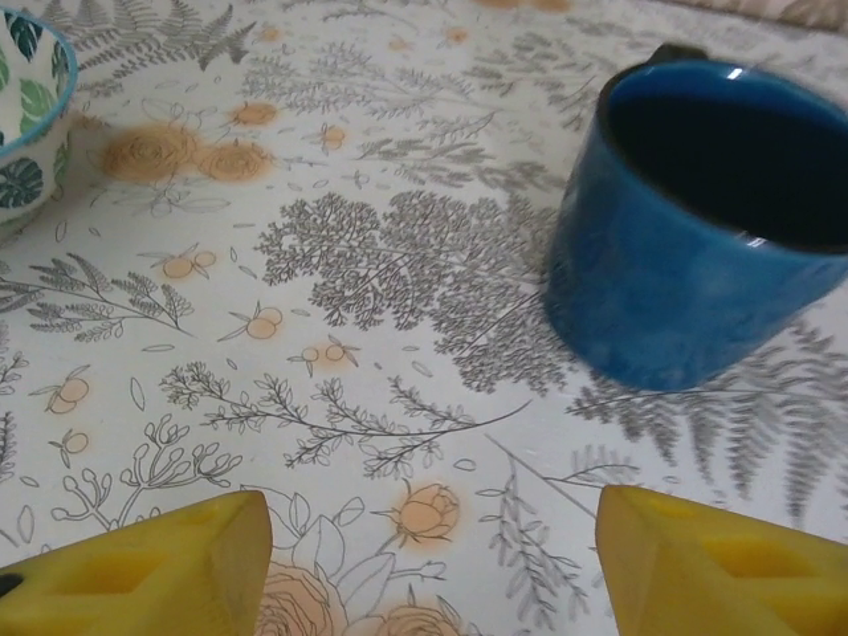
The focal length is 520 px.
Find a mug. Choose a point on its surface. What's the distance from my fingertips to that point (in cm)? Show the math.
Where the fingertips would meet: at (434, 514), depth: about 9.3 cm
Mug: at (702, 228), depth: about 12.6 cm
Forward = object depth - fingertip depth = 12.6 - 9.3 = 3.3 cm
Right of the fingertips: about 6.6 cm
Down from the fingertips: about -5.7 cm
Total distance = sqrt(forward^2 + right^2 + down^2) = sqrt(3.3^2 + 6.6^2 + (-5.7)^2) = 9.3 cm
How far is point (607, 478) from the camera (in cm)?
17.6
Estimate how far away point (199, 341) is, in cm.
19.3
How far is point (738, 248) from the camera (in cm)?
12.6
